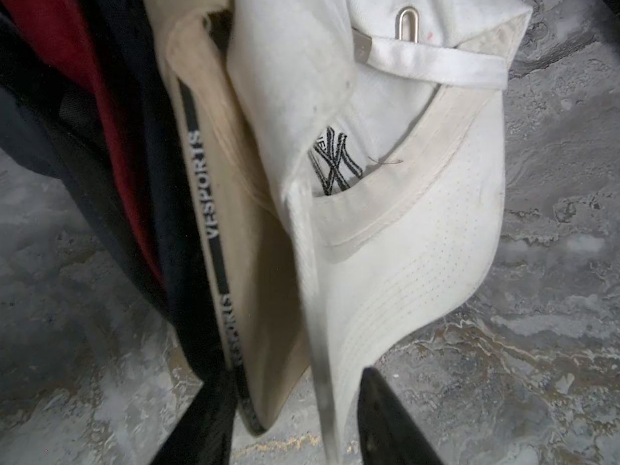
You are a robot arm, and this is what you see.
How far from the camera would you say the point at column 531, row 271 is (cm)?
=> Roughly 24.5 cm
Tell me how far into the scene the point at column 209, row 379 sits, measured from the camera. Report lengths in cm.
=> Roughly 9.3 cm
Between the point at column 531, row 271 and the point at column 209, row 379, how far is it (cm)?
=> Roughly 23.7 cm
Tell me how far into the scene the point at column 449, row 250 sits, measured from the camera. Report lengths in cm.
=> Roughly 19.7 cm
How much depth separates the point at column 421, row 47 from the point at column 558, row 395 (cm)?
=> Roughly 5.1 cm
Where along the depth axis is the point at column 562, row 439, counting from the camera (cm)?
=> Roughly 22.5 cm
